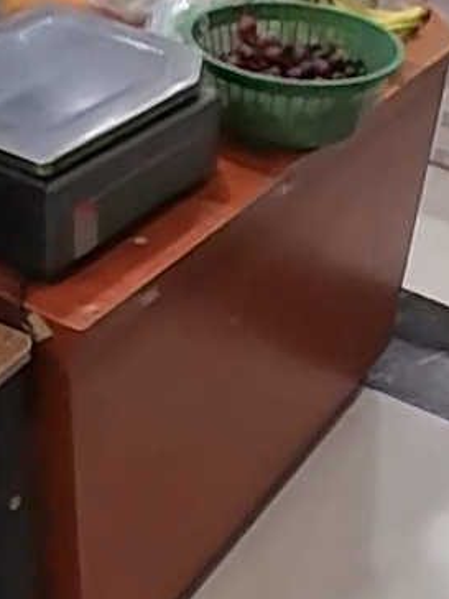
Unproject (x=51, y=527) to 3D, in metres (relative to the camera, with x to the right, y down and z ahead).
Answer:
(-0.203, 0.268, 1.142)

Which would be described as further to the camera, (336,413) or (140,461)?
(336,413)

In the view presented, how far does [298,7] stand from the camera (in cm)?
141.6

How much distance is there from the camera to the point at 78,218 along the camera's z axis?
1.062 meters

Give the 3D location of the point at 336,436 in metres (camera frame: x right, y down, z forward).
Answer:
(0.240, 0.295, 2.087)

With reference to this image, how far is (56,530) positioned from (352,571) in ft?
2.950

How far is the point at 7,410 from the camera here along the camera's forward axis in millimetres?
1065

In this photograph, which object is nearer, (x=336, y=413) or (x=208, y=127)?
(x=208, y=127)

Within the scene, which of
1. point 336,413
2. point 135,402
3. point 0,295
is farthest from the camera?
point 336,413

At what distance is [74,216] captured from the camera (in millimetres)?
1060

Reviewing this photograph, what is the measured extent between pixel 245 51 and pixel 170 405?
0.544 meters

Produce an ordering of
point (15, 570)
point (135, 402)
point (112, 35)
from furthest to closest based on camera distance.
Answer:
point (135, 402)
point (112, 35)
point (15, 570)

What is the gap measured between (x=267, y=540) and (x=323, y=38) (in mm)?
1027

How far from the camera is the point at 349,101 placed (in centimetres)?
124.6

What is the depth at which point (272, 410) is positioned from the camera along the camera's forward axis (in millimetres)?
1812

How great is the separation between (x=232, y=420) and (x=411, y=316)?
75.0 cm

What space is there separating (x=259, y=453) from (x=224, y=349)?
0.956ft

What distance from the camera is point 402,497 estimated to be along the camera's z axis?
196.2cm

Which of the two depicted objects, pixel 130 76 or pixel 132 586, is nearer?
pixel 130 76

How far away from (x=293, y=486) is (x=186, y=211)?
1.045 metres

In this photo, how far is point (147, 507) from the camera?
5.163ft

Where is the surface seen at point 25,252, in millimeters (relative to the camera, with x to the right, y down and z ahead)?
(-201, -46, 1013)

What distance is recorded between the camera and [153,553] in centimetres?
159.0
